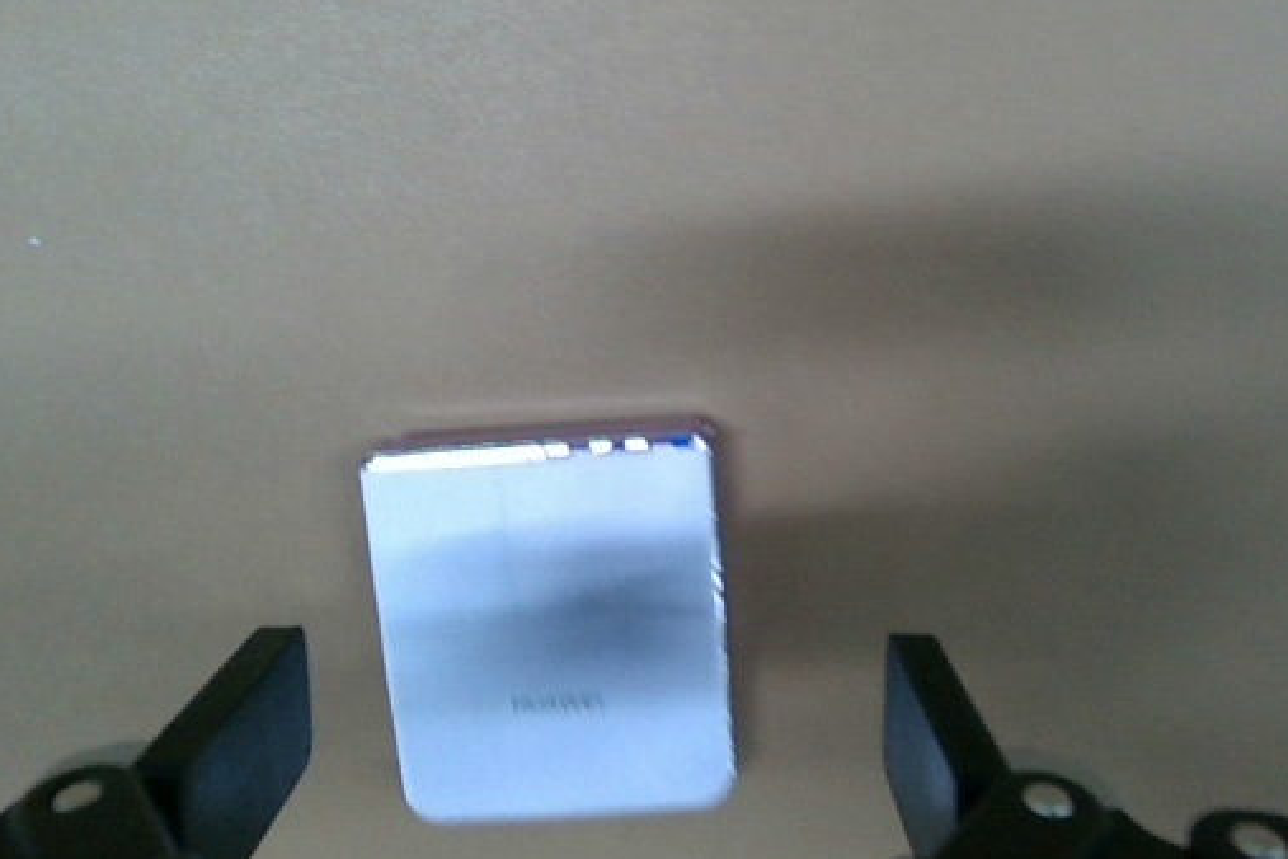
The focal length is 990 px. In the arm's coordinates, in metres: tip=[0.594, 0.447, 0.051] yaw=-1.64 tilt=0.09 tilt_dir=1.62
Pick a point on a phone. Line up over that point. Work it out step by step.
Phone: pixel (552, 618)
Going straight down, the gripper lands at: (635, 565)
Gap right in the image ≈ -0.017 m
Gap up in the image ≈ -0.011 m
Image right, in the arm's axes = (cos(yaw), sin(yaw)) = (cos(-1.64), sin(-1.64)) = (-0.069, -0.998)
Image up, in the arm's axes = (-sin(yaw), cos(yaw)) = (0.998, -0.069)
Move = gap right × image right + gap up × image up = -0.017 × (-0.069, -0.998) + (-0.011) × (0.998, -0.069) = (-0.010, 0.018) m
Goal = tip + move = (0.594, 0.447) + (-0.010, 0.018) = (0.584, 0.465) m
Distance to move = √((-0.010)² + 0.018²) = 0.021 m
Lined up already (within 0.02 m)? 0.021 ≥ 0.02, so no
